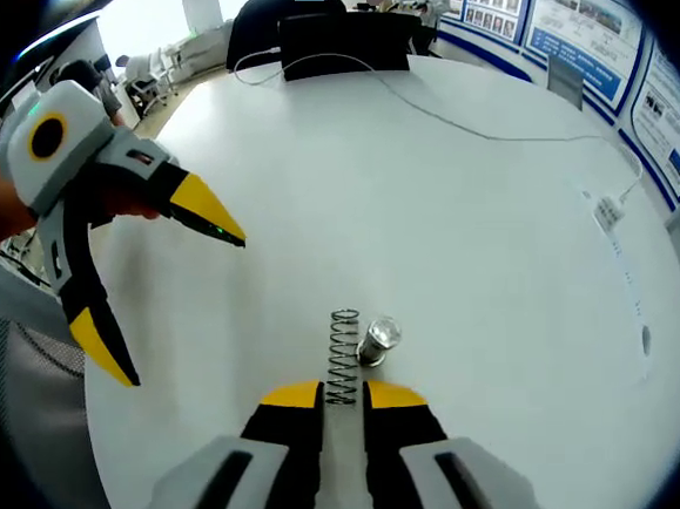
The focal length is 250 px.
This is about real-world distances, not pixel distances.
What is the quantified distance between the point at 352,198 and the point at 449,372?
0.137 m

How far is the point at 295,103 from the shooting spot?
10.84 inches

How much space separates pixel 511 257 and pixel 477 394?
103 millimetres

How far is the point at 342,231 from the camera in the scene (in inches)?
6.64

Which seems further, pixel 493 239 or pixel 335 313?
pixel 493 239

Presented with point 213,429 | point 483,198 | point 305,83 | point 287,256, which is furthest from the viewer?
point 305,83

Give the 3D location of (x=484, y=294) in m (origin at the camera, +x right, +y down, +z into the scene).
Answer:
(0.095, 0.026, 0.141)

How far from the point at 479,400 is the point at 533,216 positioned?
0.168 m

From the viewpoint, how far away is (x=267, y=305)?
143mm

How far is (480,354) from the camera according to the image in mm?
122

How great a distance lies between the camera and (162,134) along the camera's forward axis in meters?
0.282

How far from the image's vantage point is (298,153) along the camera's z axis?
8.51 inches

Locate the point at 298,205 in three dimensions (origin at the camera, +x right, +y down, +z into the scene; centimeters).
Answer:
(-3.1, -3.7, 18.2)

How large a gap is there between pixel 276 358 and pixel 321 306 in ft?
0.132

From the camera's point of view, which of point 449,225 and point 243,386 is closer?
point 243,386

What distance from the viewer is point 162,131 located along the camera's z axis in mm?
288

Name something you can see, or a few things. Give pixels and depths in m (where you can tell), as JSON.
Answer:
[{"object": "short grey metal pin", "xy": [375, 339], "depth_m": 0.077}, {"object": "thin silver wire spring", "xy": [343, 354]}]

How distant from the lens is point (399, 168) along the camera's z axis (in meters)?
0.201
